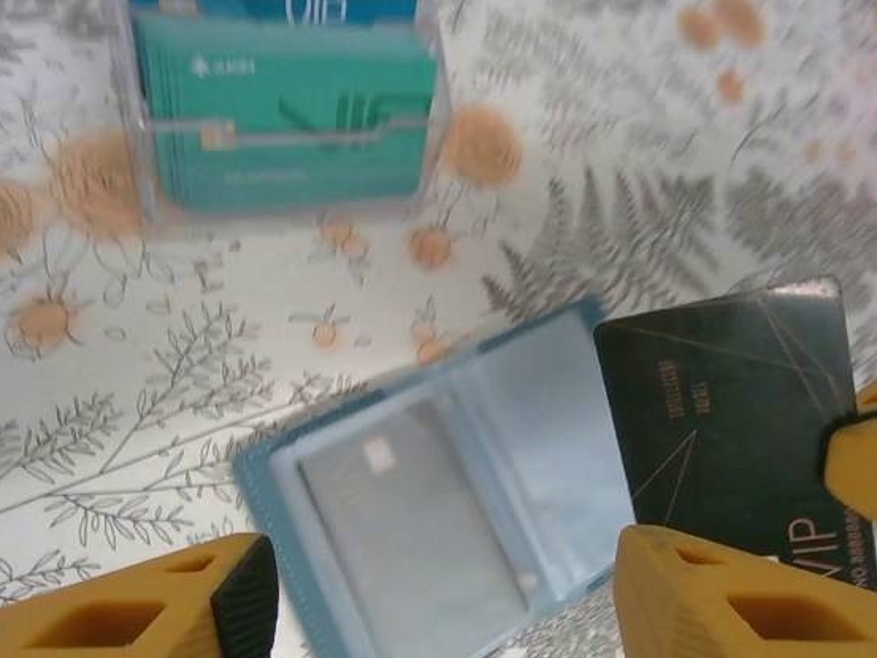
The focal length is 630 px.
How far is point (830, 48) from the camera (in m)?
0.403
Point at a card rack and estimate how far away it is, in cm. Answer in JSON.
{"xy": [206, 168], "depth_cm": 20.5}
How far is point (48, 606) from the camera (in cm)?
6.9
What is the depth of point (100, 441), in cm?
19.6
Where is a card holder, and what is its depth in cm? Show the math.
Location: (446, 509)
Opposite edges: (410, 379), (521, 629)
Apparent size = sqrt((521 - 410)**2 + (629 - 379)**2) = 274 px
True size ~ 10.4 cm
Distance from the camera = focal length * true size / apparent size = 630 * 10.4 / 274 = 23.9 cm
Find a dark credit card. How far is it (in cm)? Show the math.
Location: (731, 387)
Opposite edges: (625, 472), (827, 438)
Apparent size = sqrt((827 - 625)**2 + (472 - 438)**2) = 205 px
True size ~ 4.7 cm
Distance from the camera = focal length * true size / apparent size = 630 * 4.7 / 205 = 14.4 cm
